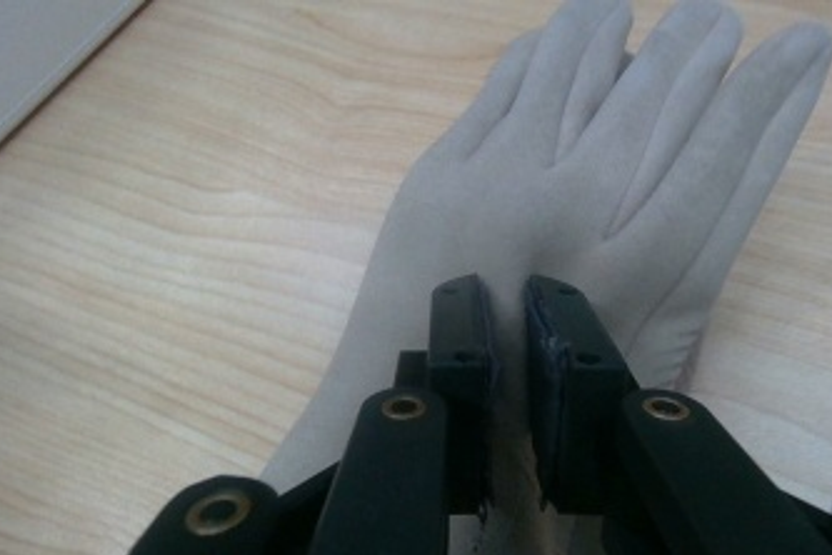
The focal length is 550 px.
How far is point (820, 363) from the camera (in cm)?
13.9
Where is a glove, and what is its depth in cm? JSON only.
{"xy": [595, 181], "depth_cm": 11.0}
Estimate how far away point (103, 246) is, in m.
0.184
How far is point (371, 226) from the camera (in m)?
0.176
